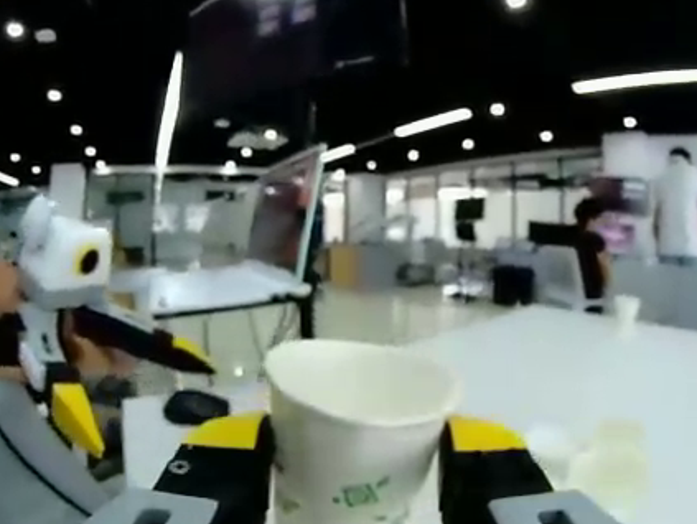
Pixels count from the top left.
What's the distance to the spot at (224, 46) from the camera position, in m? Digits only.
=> 0.650
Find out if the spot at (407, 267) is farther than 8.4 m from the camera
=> no
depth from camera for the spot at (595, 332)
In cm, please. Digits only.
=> 74.5
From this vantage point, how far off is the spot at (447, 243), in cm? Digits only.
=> 573.0
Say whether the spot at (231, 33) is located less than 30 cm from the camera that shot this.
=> no
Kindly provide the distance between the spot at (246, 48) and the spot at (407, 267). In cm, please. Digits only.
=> 541.6
